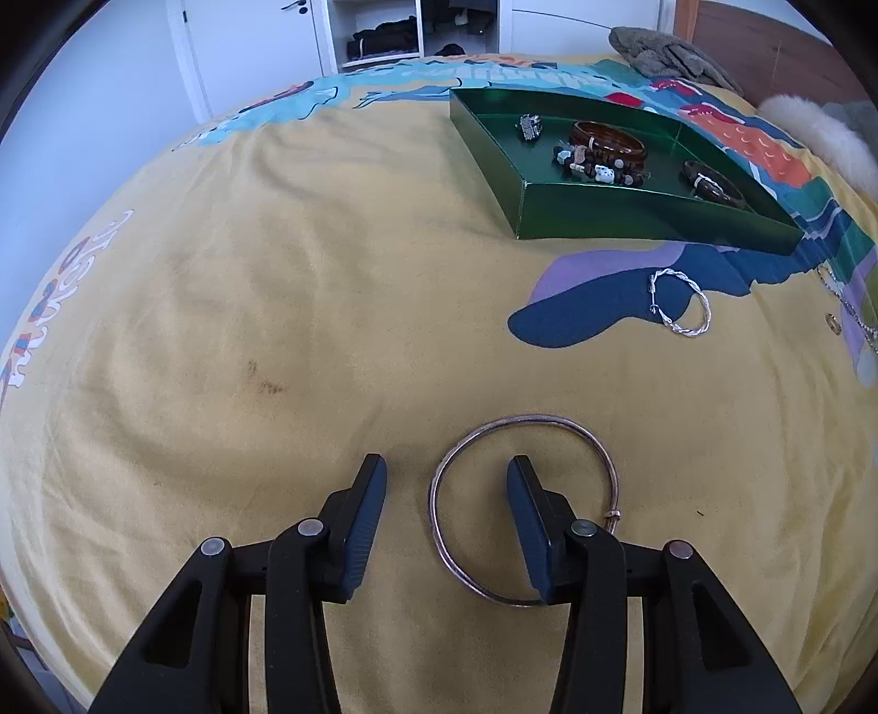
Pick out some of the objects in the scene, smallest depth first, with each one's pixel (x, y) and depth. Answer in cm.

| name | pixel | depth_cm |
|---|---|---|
| dark brown bracelet | [609, 143] | 21.2 |
| green box | [511, 134] | 24.0 |

